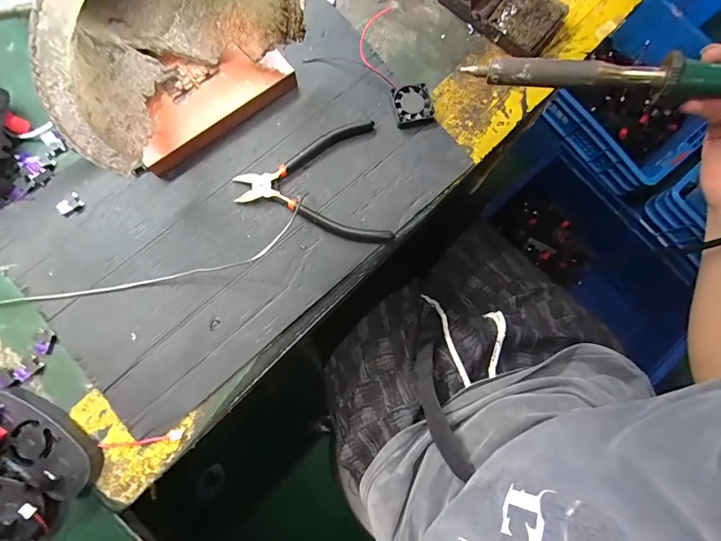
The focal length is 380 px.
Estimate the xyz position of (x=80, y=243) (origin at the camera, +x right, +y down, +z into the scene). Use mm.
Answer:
(-264, -26, 359)

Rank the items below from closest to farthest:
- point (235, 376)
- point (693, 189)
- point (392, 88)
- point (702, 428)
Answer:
point (702, 428) < point (235, 376) < point (392, 88) < point (693, 189)

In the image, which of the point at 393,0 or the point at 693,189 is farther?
the point at 693,189

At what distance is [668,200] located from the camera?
0.866 meters

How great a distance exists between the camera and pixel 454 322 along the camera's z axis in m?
0.484

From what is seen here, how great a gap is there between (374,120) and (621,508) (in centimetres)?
36.1

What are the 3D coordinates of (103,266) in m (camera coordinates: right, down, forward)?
(-0.242, -0.004, 0.358)

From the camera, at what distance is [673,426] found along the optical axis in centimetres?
27.5

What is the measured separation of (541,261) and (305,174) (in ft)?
2.963

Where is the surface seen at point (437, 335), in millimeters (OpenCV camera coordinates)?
(96, 81, 475)

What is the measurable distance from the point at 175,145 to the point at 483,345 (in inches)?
15.24

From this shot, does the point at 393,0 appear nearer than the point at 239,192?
No

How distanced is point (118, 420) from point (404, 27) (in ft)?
1.586

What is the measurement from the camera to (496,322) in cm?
45.3

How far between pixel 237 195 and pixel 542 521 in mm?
347

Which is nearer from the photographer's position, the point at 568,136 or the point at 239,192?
the point at 239,192

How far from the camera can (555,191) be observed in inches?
40.93

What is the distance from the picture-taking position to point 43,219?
1.176 feet

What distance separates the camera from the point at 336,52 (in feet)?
1.326

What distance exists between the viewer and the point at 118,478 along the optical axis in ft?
1.076

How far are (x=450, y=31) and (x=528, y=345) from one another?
1.225 ft

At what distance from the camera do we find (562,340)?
0.460 m

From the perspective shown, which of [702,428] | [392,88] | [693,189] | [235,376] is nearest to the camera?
[702,428]
